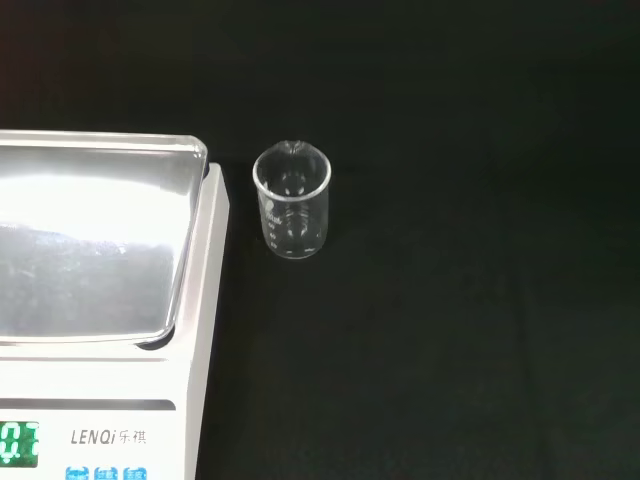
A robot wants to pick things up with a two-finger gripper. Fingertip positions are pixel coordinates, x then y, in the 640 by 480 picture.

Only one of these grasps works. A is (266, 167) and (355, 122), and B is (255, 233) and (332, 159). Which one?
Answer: B

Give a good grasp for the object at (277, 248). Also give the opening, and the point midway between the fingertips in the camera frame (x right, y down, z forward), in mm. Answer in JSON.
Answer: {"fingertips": [[241, 197], [345, 191]], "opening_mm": 74, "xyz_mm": [-21, -34, 436]}

